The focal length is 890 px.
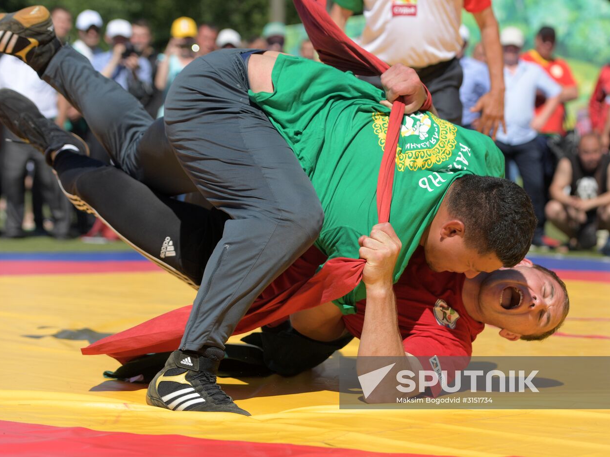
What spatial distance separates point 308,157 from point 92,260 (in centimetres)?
475

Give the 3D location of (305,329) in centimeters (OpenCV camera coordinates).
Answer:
(0, 37, 324)

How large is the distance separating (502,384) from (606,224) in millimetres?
6217

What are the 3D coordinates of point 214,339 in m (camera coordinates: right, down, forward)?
(-0.27, 0.33, 2.65)

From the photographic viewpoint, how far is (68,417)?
2498 mm

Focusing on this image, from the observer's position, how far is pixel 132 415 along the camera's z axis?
2554 mm

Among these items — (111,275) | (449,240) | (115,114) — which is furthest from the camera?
(111,275)

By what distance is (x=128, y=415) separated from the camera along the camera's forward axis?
2.55 metres

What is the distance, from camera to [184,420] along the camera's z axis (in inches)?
97.9

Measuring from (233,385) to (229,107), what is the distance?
986 millimetres

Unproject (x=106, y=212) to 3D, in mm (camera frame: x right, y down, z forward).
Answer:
(-739, -60, 3311)

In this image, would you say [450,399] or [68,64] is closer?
[450,399]

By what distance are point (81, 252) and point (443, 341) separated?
17.9ft

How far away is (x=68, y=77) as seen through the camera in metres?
3.67

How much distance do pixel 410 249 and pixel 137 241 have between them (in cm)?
103

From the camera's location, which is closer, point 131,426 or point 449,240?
point 131,426

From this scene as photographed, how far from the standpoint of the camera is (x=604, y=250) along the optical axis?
8.59m

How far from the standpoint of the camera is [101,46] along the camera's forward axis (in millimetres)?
23655

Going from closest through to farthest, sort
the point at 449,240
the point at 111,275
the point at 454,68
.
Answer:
the point at 449,240 < the point at 454,68 < the point at 111,275

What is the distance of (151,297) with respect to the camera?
5.27m

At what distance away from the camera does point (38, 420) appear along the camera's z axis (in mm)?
2446

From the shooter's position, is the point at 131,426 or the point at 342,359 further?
the point at 342,359

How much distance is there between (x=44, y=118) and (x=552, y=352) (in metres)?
2.42
